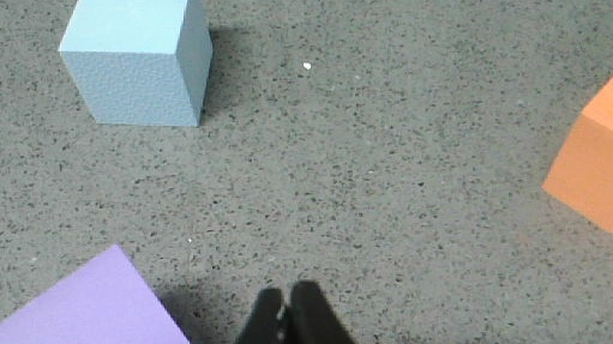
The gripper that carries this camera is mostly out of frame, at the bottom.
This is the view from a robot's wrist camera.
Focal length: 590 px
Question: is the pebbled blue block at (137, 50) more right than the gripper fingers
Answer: nope

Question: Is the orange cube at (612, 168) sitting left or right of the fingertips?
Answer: right

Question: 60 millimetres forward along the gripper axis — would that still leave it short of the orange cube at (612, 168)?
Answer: yep

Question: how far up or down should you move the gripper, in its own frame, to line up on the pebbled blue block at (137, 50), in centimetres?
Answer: 2.3 centimetres up

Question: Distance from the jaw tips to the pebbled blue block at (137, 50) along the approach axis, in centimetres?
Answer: 19.7 centimetres

